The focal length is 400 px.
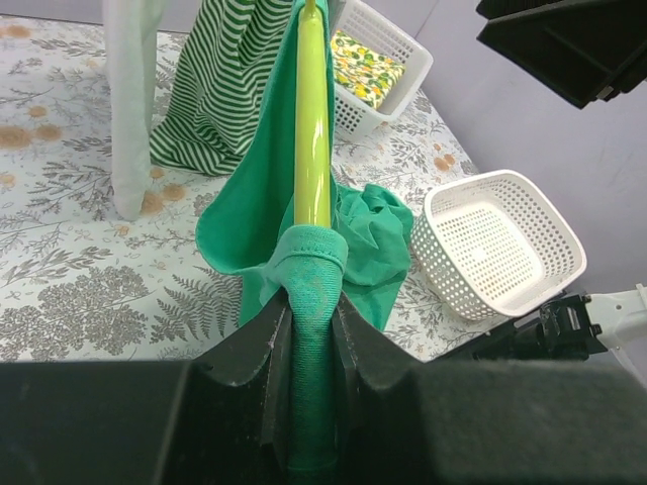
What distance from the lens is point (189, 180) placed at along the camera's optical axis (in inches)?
22.58

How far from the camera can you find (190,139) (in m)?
0.583

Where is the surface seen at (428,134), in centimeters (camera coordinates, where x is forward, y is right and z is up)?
(90.4, 25.7, 25.4)

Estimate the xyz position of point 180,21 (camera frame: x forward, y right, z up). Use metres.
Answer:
(0.742, -0.255, 0.424)

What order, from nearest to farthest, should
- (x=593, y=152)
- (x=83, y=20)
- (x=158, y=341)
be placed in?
1. (x=158, y=341)
2. (x=83, y=20)
3. (x=593, y=152)

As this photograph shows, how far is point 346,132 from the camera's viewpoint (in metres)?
0.752

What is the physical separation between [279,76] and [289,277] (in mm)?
110

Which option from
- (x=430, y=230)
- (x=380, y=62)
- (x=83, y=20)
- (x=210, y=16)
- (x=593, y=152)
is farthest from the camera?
(x=380, y=62)

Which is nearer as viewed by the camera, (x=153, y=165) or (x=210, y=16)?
(x=210, y=16)

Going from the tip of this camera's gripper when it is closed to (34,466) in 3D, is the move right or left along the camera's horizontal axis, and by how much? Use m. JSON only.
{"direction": "left", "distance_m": 0.019}

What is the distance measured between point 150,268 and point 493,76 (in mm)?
843

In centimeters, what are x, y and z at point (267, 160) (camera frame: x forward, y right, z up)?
(21.5, -2.6, 4.7)

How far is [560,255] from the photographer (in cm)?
77.2

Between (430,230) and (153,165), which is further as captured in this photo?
(430,230)

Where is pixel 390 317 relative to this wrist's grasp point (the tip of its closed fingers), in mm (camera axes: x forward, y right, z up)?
(443, 114, -89)

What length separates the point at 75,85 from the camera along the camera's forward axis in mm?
576

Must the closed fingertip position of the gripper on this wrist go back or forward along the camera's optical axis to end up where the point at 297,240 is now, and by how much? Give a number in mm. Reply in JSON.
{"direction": "back", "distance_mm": 28}

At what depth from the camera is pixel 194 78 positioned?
481 mm

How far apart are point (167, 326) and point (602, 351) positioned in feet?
1.895

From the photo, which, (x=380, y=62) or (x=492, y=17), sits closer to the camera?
(x=492, y=17)

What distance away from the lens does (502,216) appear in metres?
0.838

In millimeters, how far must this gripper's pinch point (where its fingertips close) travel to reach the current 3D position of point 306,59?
95

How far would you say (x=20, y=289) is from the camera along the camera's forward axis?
0.415 meters

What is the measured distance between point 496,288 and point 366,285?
11.87 inches

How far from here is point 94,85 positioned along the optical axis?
0.591 meters

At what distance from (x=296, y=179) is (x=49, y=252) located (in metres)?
0.430

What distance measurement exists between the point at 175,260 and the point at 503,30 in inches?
16.55
